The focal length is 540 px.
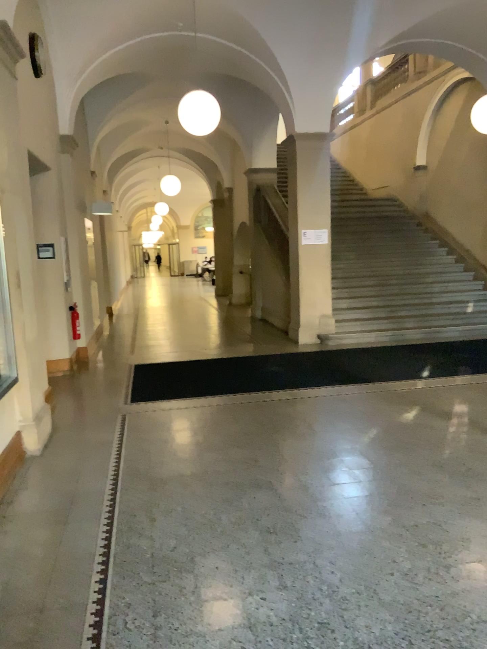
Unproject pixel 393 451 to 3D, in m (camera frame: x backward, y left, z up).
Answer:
(-4.09, -1.14, -1.01)

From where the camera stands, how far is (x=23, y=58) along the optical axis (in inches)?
173

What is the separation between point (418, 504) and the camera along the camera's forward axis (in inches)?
129

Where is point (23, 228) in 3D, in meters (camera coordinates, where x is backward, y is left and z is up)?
(-4.25, 1.72, 0.70)

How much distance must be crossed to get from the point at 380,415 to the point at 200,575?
9.12 feet

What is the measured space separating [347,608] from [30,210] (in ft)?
12.3

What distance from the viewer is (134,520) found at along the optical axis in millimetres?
3186

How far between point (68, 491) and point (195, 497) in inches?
33.8

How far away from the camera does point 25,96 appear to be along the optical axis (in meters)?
4.41

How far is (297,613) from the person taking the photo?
2.34 meters

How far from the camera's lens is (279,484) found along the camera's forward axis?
3.61 metres

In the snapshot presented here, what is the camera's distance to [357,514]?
3158mm

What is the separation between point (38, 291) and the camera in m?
4.75

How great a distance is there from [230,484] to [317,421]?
1.52 m

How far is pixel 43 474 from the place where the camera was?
3895 millimetres

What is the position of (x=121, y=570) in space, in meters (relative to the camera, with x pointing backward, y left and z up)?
(-2.69, 0.60, -1.26)

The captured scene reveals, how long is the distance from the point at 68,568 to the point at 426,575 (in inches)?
69.1
